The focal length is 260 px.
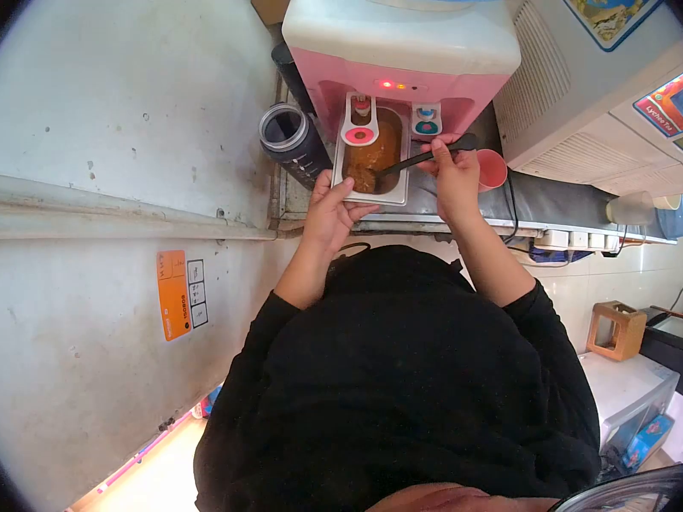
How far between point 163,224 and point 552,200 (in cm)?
73.6

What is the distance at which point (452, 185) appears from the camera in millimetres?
291

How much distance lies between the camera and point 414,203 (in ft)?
1.75

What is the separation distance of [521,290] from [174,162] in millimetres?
500

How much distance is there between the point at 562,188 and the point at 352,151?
50.9 centimetres

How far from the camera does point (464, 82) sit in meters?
0.23

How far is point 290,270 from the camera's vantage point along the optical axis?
38.7 cm

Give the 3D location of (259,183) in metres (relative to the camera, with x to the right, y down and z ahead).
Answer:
(-0.183, -0.161, 0.549)

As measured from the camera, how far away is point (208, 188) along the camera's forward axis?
372 mm

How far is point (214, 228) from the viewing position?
0.32m

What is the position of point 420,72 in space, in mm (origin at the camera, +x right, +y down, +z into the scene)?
(80, -189, 215)

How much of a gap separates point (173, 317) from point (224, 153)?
0.931 feet

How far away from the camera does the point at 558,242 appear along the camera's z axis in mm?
492

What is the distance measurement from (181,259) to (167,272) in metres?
0.03

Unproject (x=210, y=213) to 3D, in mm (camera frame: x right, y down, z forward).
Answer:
(-210, -67, 381)

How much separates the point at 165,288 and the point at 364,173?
1.085 feet

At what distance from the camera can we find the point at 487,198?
1.670ft

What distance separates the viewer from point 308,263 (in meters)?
0.38
